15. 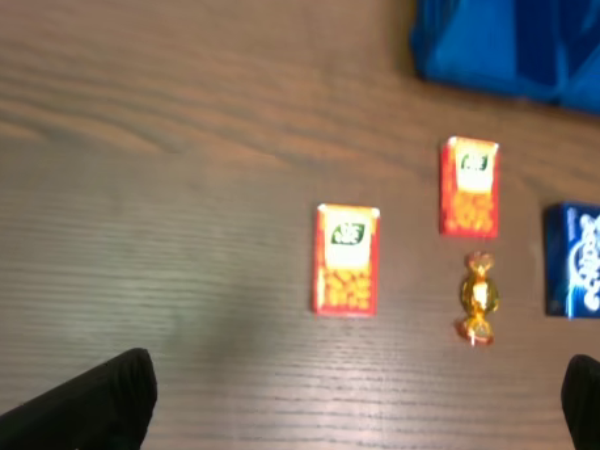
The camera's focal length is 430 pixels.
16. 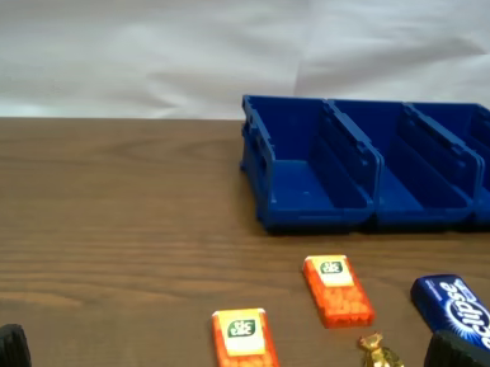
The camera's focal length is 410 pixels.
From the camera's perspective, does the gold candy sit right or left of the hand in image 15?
right
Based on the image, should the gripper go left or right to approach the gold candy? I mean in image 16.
right
